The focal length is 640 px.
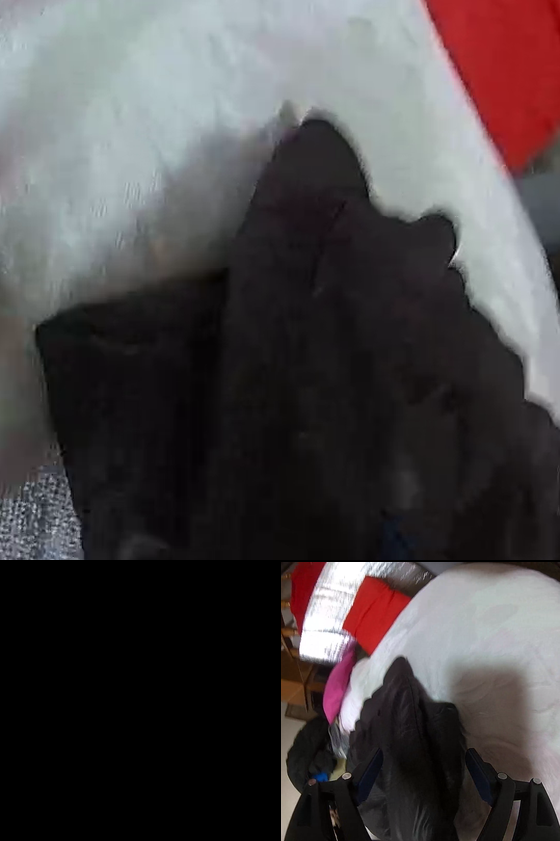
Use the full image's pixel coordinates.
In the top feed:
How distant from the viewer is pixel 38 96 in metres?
0.147

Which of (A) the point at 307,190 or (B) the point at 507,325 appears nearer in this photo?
(A) the point at 307,190

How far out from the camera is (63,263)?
144 mm

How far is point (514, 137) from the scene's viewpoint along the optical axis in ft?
2.564

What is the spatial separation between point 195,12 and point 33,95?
103 millimetres

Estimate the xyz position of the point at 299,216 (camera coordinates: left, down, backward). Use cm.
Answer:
(-0.6, -1.9, -18.8)

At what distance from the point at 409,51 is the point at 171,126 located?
13.61 inches

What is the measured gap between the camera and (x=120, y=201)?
16.6 cm

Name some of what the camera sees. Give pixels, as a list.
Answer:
- black garment (322, 465)

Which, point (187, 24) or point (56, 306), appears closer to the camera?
point (56, 306)

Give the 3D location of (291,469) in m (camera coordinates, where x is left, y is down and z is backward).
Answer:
(-0.003, 0.042, -0.137)

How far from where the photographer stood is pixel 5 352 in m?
0.122

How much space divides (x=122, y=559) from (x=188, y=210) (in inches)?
4.17

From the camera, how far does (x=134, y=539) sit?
0.430 ft

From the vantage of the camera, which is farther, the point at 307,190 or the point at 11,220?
the point at 307,190

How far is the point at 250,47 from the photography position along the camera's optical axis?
0.258 metres

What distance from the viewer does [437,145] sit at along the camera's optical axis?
1.504ft
